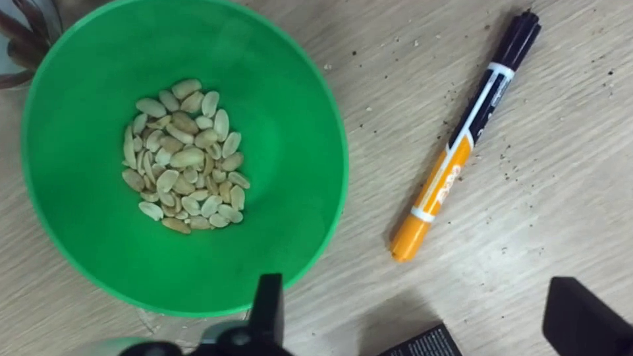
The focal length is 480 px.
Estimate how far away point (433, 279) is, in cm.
32.8
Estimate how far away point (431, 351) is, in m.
0.315
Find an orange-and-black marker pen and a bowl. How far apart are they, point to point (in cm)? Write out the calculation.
Orange-and-black marker pen: at (525, 28), depth ≈ 27.2 cm
Bowl: at (157, 39), depth ≈ 24.6 cm
Difference across the image ≈ 19.9 cm
Depth difference = 27.2 - 24.6 = 2.6 cm
Total distance = sqrt(difference across the image^2 + depth difference^2) = sqrt(19.9^2 + 2.6^2) = 20.1 cm
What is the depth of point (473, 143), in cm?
29.0
